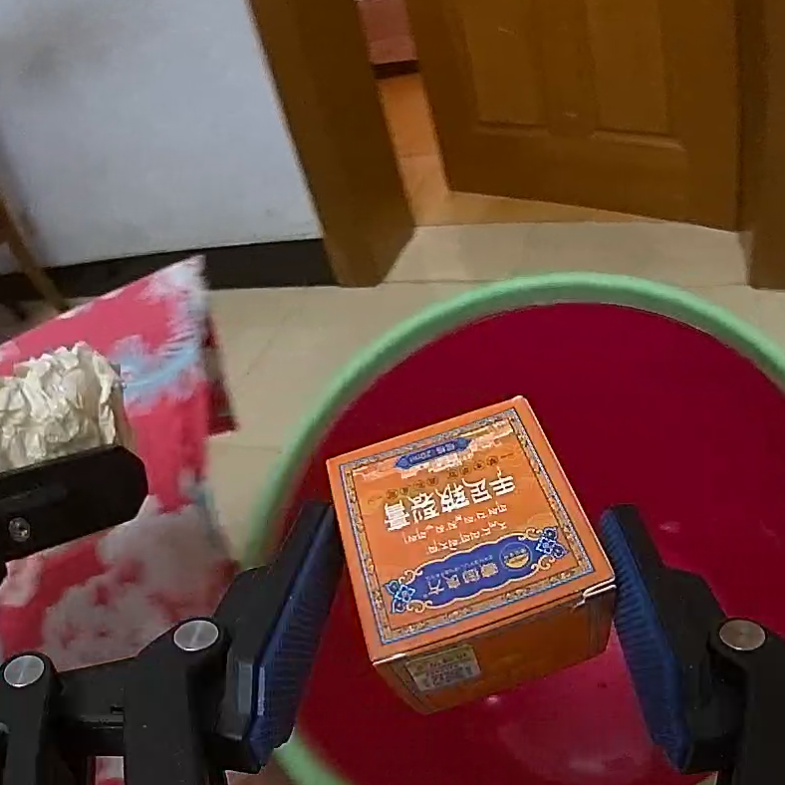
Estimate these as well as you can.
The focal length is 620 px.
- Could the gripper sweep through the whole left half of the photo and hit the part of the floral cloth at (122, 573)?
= yes
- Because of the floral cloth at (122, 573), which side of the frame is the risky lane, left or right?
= left
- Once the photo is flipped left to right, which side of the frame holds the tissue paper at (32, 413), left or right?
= right
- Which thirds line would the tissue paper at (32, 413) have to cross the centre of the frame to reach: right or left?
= right
